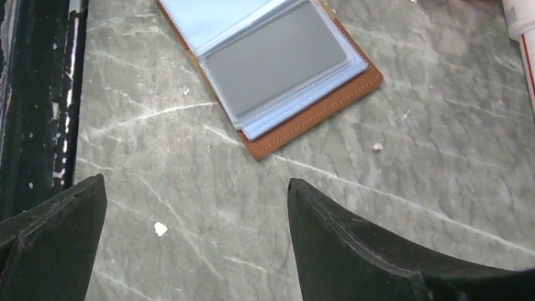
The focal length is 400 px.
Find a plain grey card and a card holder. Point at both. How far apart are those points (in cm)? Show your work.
Plain grey card: at (271, 60), depth ~ 28.1 cm
Card holder: at (238, 2), depth ~ 29.6 cm
Offset in the image plane ~ 5.1 cm
Depth offset = 29.6 - 28.1 = 1.5 cm
Total distance = sqrt(offset in the image plane**2 + depth offset**2) = sqrt(5.1**2 + 1.5**2) = 5.3 cm
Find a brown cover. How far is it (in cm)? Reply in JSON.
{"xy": [368, 81], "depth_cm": 26.9}
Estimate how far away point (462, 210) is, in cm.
24.8
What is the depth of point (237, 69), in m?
0.287
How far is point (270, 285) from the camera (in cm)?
26.4
